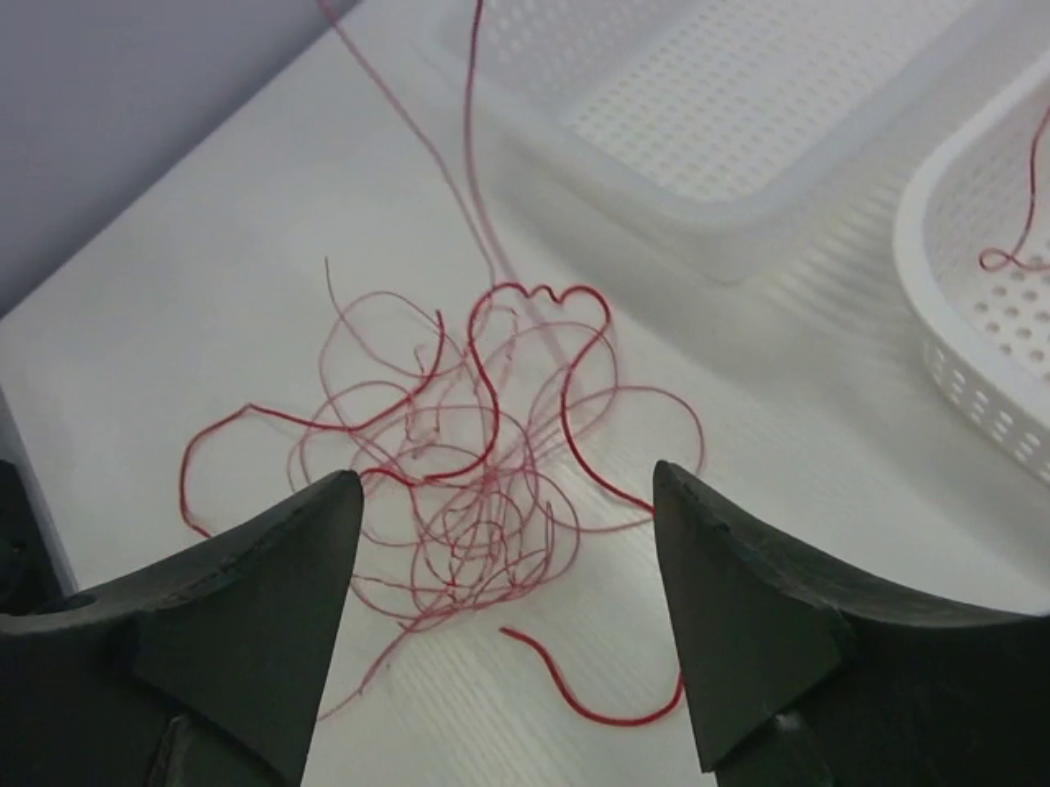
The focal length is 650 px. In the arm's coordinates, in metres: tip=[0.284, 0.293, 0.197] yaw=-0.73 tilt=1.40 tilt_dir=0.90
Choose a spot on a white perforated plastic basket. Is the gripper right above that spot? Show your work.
White perforated plastic basket: pixel (694, 115)
Spot straight below the gripper: (636, 624)
Offset right in the picture ≈ 0.068 m
Offset up in the picture ≈ 0.303 m
Picture right, in the arm's axes = (cos(yaw), sin(yaw)) = (cos(-0.73), sin(-0.73)) = (0.745, -0.667)
Picture up, in the arm's axes = (-sin(yaw), cos(yaw)) = (0.667, 0.745)
Move = offset right × picture right + offset up × picture up = 0.068 × (0.745, -0.667) + 0.303 × (0.667, 0.745) = (0.253, 0.180) m
Target = tip + move = (0.284, 0.293) + (0.253, 0.180) = (0.537, 0.473) m
Distance to move = √(0.253² + 0.180²) = 0.310 m
Lined up (within 0.02 m)? 0.310 ≥ 0.02, so no
